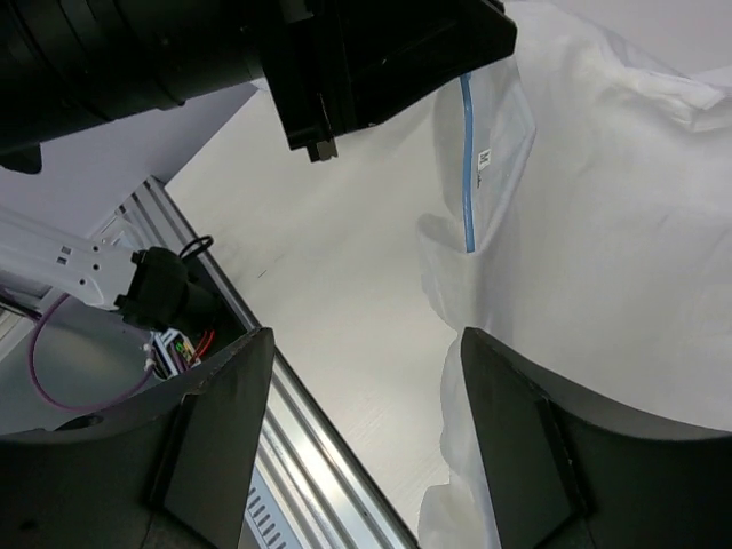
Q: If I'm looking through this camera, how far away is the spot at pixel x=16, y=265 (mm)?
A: 391 mm, roughly.
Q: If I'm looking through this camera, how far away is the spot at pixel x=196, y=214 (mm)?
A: 690 mm, roughly.
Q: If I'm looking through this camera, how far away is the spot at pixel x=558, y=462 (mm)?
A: 73 mm, roughly.
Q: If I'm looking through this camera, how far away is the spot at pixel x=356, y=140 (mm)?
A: 616 mm, roughly.
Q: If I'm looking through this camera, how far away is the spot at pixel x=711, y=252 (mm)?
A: 405 mm, roughly.
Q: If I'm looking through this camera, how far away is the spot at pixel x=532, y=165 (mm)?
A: 503 mm, roughly.
